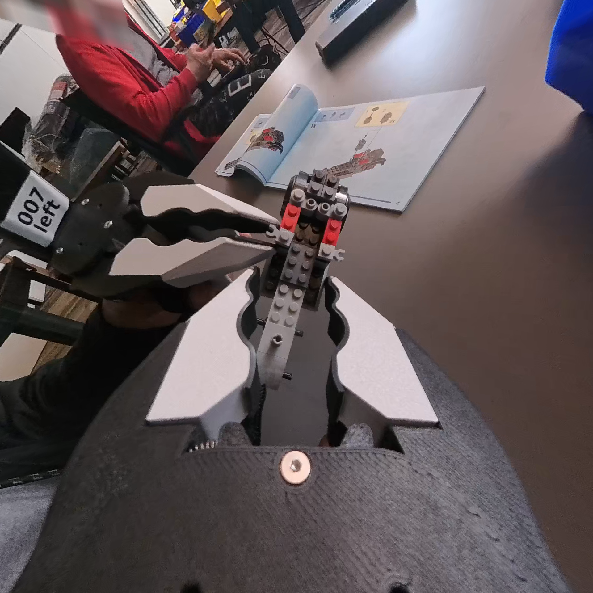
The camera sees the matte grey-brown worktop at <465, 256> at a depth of 15.9 centimeters.
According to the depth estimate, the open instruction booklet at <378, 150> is 24.0 centimeters from the camera.
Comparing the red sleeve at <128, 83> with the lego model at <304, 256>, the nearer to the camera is the lego model.
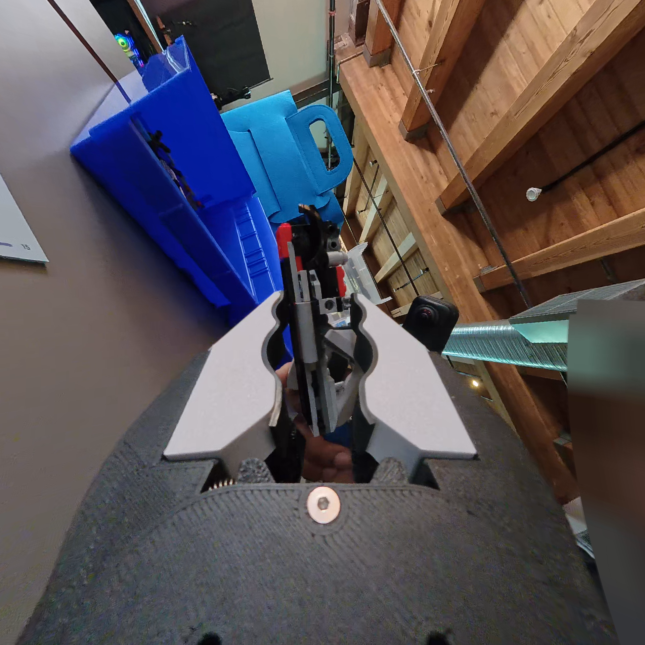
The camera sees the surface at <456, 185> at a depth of 327.5 centimeters.
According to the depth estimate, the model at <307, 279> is 13.5 centimeters from the camera.
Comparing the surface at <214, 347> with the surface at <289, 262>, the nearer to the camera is the surface at <214, 347>.
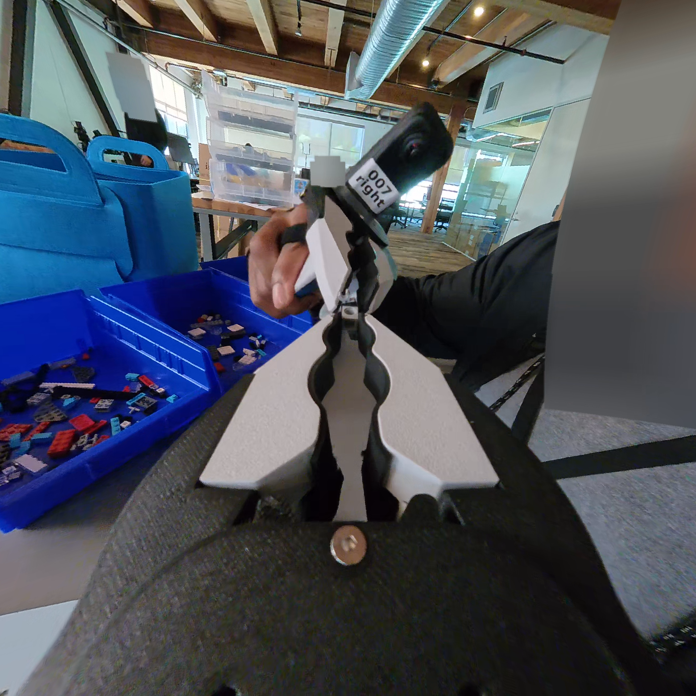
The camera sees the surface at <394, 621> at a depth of 4.2 centimeters.
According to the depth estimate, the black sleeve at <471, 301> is 40.8 centimeters from the camera.
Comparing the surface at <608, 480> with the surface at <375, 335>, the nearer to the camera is the surface at <375, 335>.
